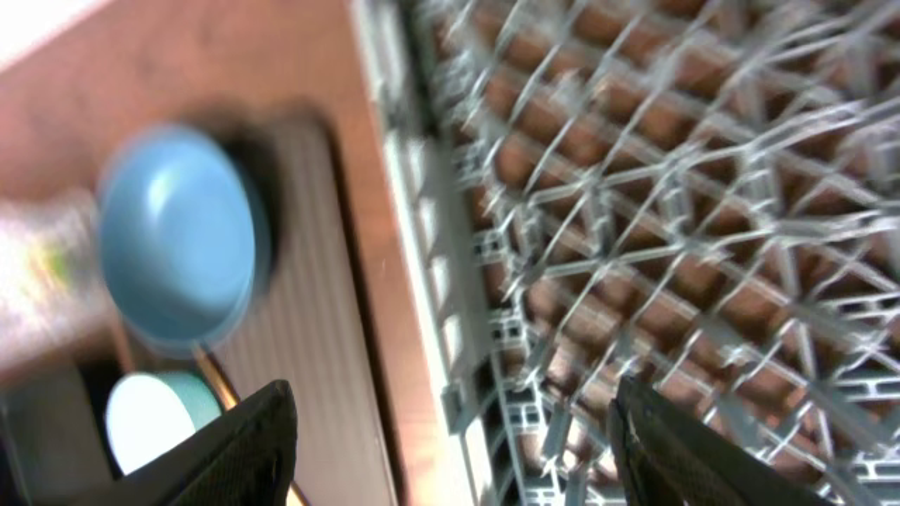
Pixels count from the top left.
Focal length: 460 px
In the left-right direction, the grey rack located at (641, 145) is displaced from the claw by five inches right.
For the fingertips to be even with the grey rack, the arm must advance nine inches.
